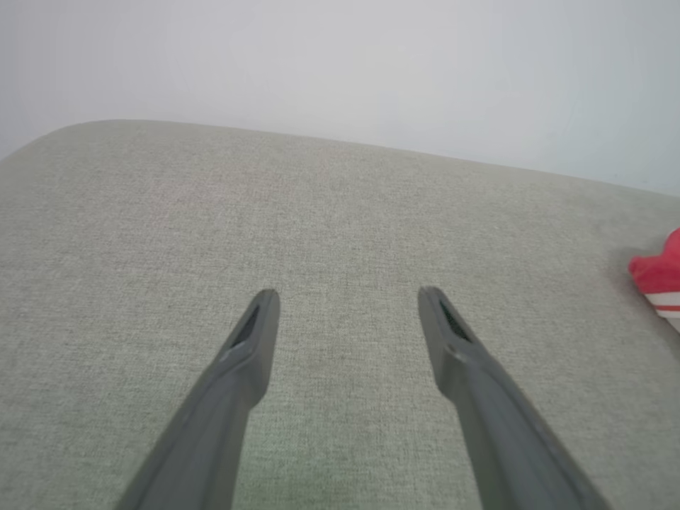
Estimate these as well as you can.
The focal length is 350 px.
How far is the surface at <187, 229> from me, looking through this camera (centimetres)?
25.0 cm
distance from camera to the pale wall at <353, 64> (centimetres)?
48.3 cm
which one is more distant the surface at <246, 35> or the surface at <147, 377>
the surface at <246, 35>
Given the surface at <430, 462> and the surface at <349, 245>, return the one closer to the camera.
the surface at <430, 462>
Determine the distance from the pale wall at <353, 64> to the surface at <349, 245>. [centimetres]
35.0 cm
